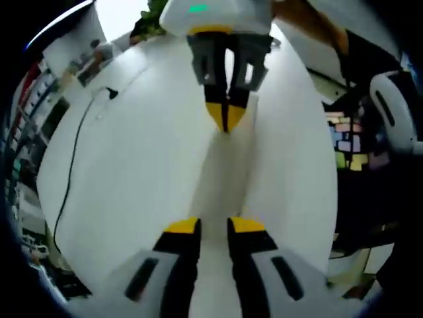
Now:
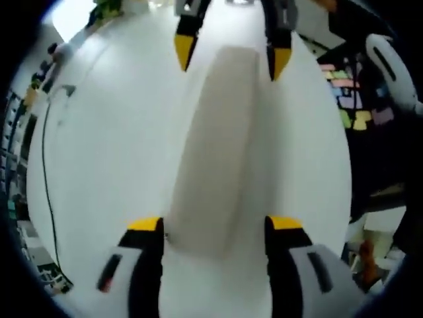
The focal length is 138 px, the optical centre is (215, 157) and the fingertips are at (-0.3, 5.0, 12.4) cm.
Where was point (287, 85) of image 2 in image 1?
[286, 125]
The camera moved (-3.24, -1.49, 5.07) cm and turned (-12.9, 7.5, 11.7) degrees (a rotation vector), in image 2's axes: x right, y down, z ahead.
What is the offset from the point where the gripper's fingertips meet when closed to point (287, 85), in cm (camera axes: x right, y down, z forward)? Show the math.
Same point in image 1: (286, 125)
Lens distortion: too large to triangulate
Depth: about 15.7 cm
Right of the camera: about 10.2 cm
Down from the camera: about -10.0 cm
From the fingertips = (right, down, depth) - fingertips = (10.2, -10.0, 15.7) - (-0.3, 5.0, 12.4) = (10.5, -15.0, 3.3) cm
If I closed now, would that point be between the fingertips? no
